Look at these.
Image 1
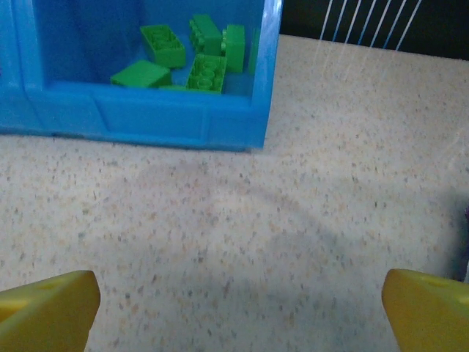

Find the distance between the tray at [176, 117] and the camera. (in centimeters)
18.4
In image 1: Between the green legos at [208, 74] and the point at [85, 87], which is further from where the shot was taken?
green legos at [208, 74]
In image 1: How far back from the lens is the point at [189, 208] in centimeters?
19.4
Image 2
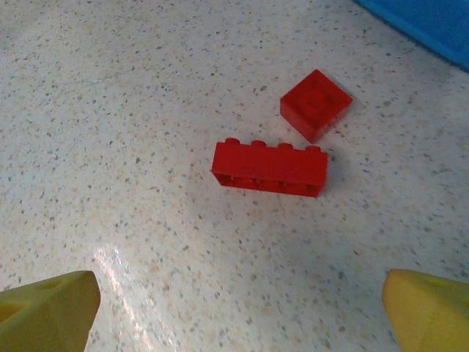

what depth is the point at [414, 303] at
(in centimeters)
7.8
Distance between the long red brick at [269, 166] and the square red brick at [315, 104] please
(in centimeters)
5.2
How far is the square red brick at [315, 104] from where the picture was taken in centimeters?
17.7
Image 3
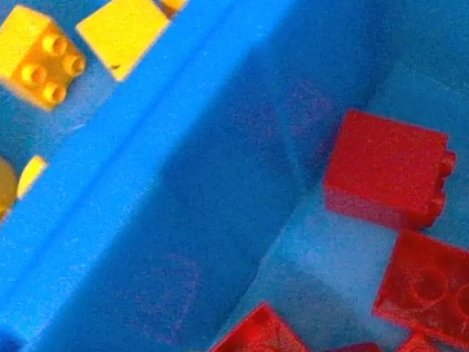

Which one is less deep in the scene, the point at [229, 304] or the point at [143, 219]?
point at [143, 219]
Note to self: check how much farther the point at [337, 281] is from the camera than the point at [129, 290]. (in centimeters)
7.5
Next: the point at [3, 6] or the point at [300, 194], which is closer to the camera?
point at [300, 194]
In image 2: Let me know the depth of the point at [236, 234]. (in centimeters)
18.4
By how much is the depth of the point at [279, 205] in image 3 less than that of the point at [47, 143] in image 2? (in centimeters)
3.7
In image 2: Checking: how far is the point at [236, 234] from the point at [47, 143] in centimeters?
16.5
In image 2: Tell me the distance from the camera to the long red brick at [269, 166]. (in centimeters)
16.0
